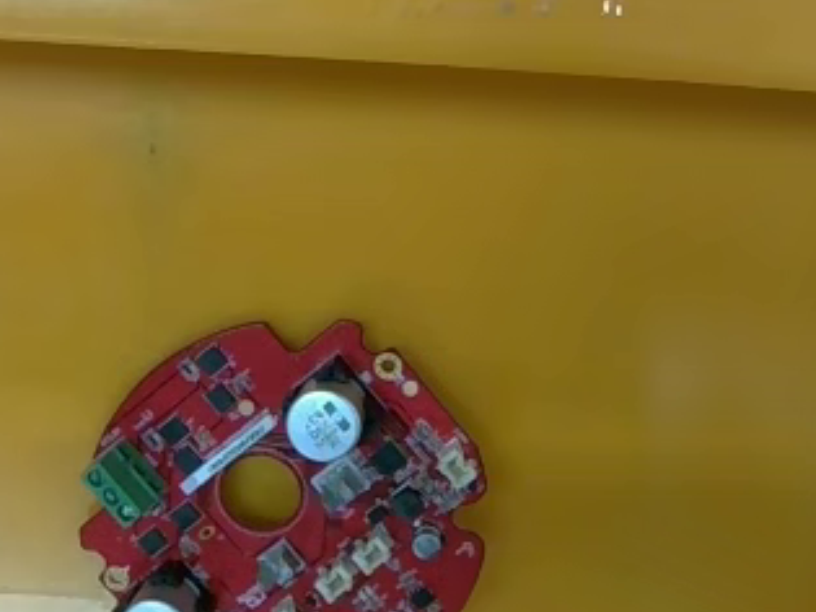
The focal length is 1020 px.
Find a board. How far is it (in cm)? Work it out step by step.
Position in the image: (283, 509)
Endpoints: (99, 509), (459, 509)
Size in pixels = 459 - 99 = 360 px
True size ~ 8.3 cm
Distance = focal length * true size / size in pixels = 1020 * 8.3 / 360 = 23.5 cm
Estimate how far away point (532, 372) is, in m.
0.236
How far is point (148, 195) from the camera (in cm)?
22.0
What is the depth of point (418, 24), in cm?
14.7
